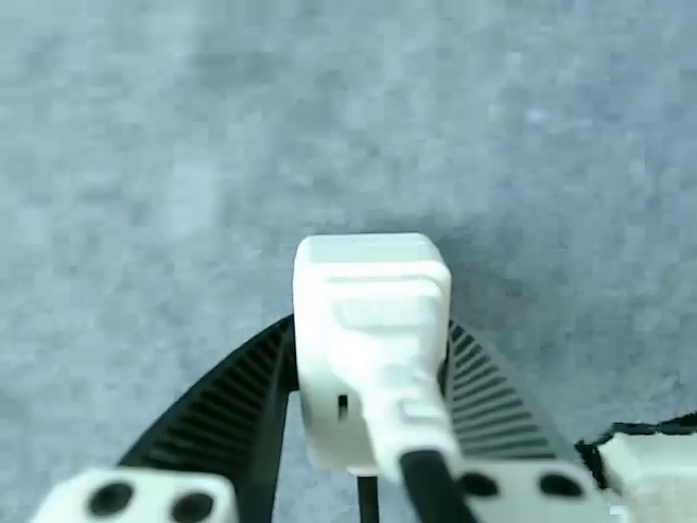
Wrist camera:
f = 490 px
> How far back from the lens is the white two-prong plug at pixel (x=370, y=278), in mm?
Estimated at 97 millimetres.
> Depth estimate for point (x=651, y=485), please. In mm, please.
Close to 162 millimetres.
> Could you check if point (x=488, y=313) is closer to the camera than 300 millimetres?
yes
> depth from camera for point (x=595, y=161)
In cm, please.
It's 11.5 centimetres away.
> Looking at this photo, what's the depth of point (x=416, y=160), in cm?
Approximately 11.1 centimetres.
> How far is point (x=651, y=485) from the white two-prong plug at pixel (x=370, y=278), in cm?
Roughly 13.6 centimetres in a straight line.
